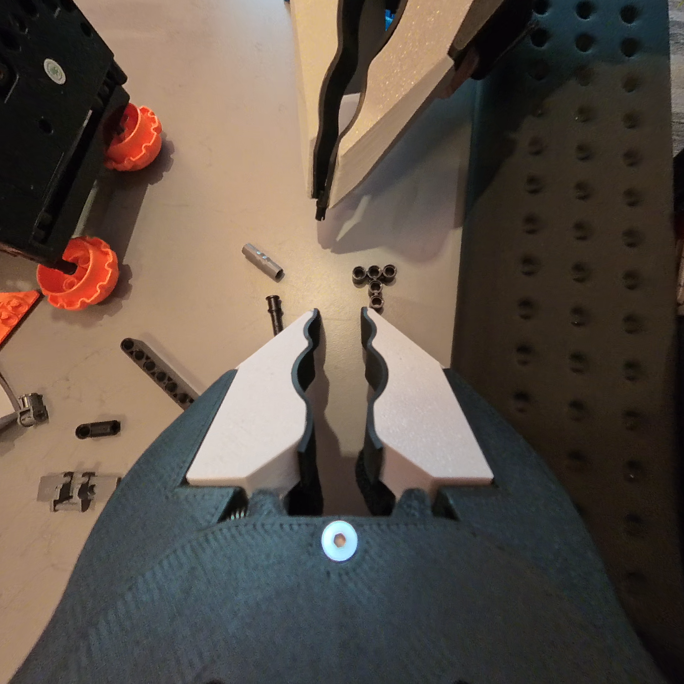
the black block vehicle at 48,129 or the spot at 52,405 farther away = The spot at 52,405
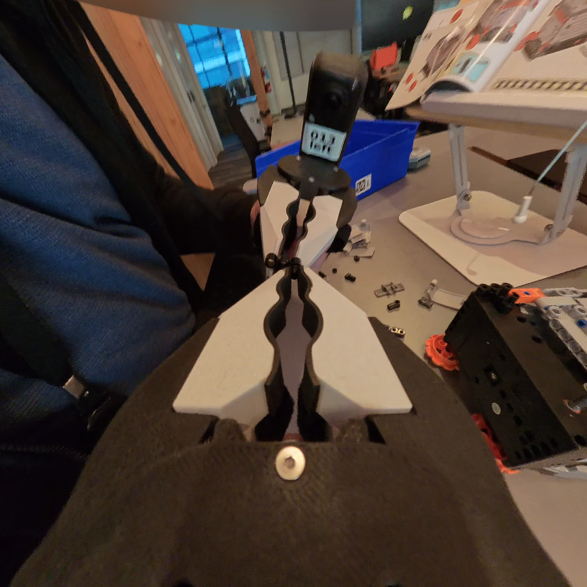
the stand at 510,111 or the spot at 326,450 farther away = The stand at 510,111
